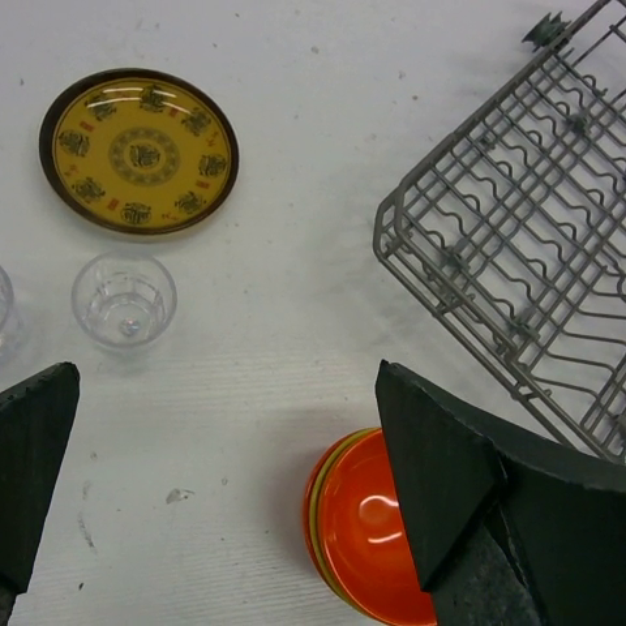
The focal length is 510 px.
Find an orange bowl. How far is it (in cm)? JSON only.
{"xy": [368, 560], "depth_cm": 30.6}
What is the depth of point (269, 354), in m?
0.39
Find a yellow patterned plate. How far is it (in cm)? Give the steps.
Pixel: (140, 153)
Edge pixels: (41, 151), (238, 151)
Span in pixels = 238 − 41 = 197 px
Real span ≈ 15.0 cm
Depth = focal length × real span ÷ span in pixels = 510 × 15.0 ÷ 197 = 38.8 cm
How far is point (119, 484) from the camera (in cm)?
34.6
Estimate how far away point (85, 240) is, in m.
0.39
